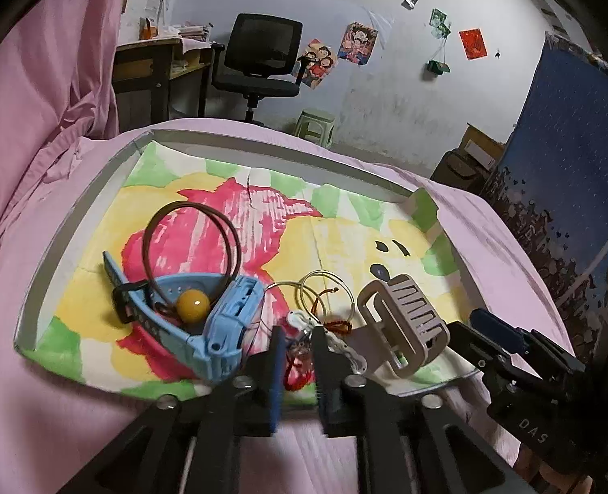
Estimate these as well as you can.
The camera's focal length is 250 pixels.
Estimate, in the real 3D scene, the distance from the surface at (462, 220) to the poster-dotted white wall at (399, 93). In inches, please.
77.1
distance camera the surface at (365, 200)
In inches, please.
12.0
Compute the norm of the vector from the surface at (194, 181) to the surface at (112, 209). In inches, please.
3.3
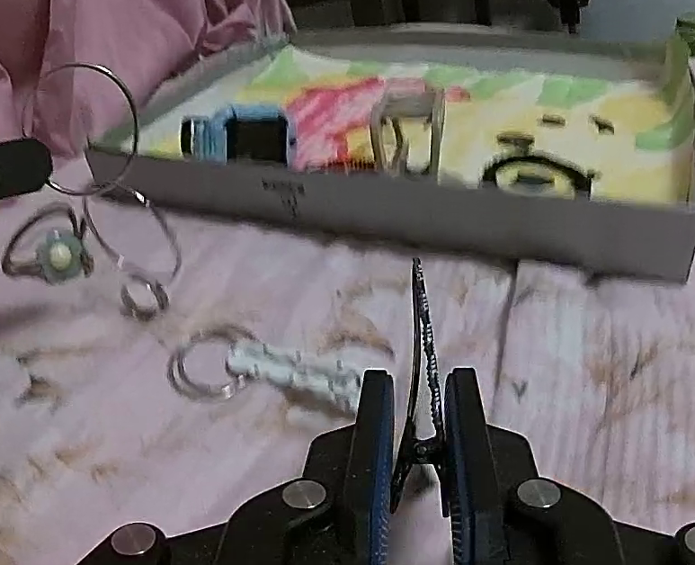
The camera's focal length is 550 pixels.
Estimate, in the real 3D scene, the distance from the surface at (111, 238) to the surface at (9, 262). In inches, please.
2.6
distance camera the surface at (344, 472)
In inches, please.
3.4
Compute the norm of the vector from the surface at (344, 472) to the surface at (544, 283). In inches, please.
5.1
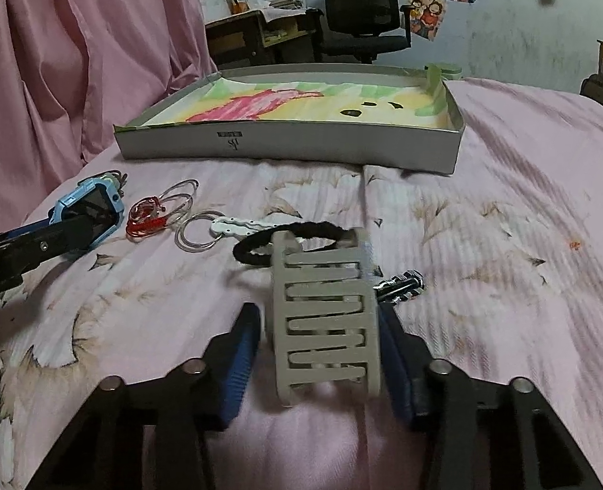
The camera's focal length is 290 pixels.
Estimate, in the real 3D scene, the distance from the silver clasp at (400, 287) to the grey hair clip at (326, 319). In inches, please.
2.3
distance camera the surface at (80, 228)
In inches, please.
5.6
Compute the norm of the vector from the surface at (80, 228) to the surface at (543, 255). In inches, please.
10.7
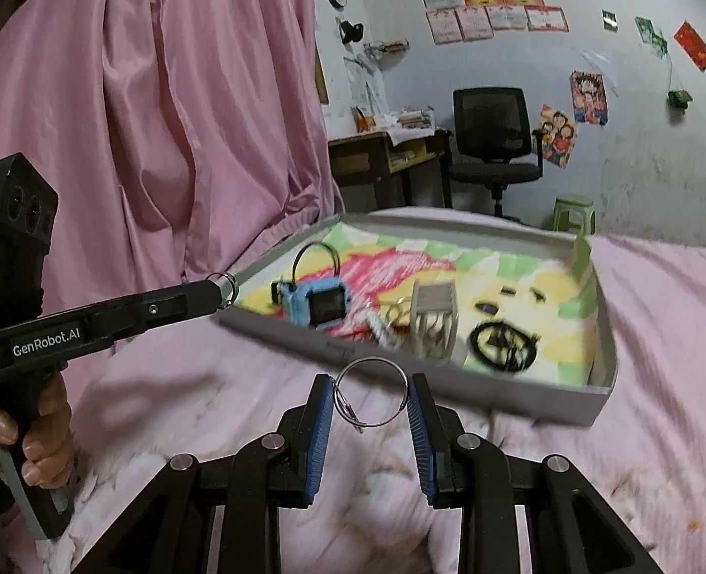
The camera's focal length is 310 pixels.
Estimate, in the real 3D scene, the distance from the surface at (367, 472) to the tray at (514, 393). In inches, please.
3.7
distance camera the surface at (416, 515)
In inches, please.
4.5
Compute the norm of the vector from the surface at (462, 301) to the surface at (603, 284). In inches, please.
7.1
